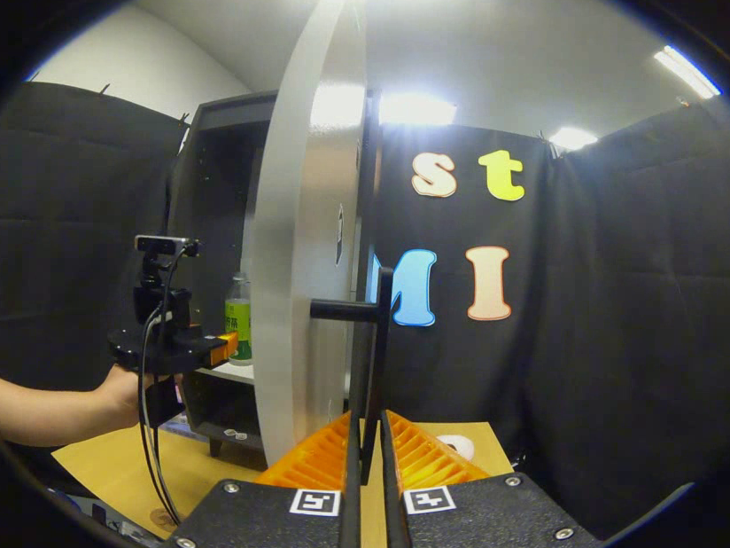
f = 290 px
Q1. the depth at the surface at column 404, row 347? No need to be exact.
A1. 93 cm.

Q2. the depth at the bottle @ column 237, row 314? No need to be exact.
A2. 44 cm.

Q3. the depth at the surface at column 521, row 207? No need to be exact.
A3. 104 cm.

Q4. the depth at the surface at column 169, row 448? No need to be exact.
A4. 46 cm.

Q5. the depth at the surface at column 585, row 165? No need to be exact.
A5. 82 cm.

